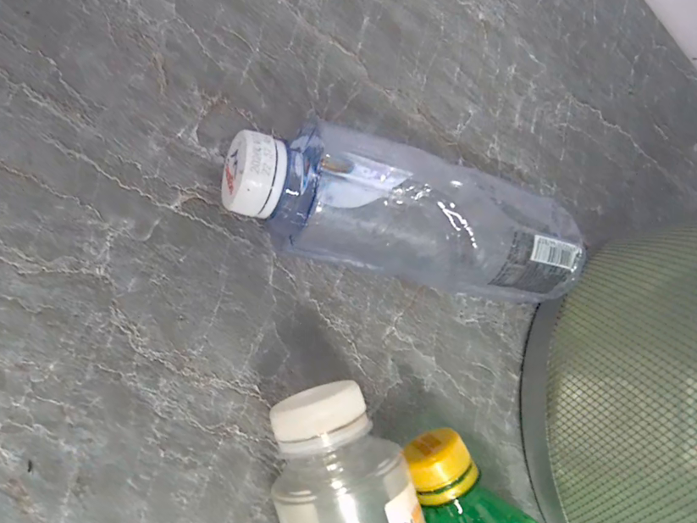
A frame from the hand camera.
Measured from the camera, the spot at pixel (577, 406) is 0.315 meters away.
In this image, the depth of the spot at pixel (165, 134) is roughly 0.257 meters.
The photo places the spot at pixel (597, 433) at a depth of 0.305 meters.
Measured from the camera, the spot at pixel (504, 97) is 0.379 meters away.
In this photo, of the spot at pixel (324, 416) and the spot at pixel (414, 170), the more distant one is the spot at pixel (414, 170).
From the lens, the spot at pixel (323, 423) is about 0.223 meters away.
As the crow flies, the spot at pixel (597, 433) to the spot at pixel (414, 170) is 0.157 meters.
